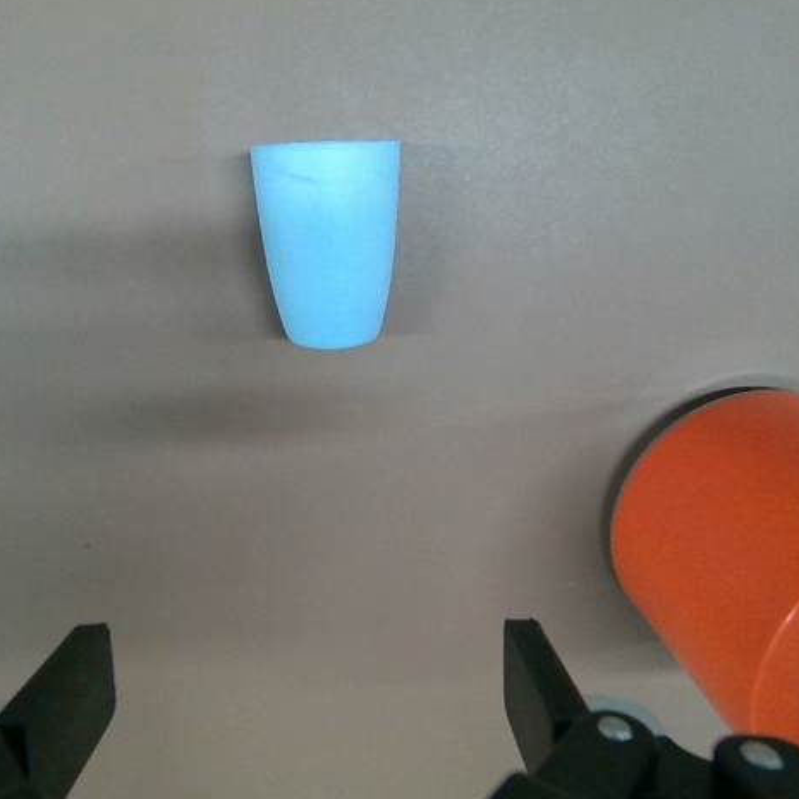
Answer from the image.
how much do i slide the jaws over and up or down so they're lined up on the light-blue cup
Give it in mm. Digits only. Use signs: + is right and down.
[0, -134]
gap between jaw tips and the orange can, in mm? Digits only.
258
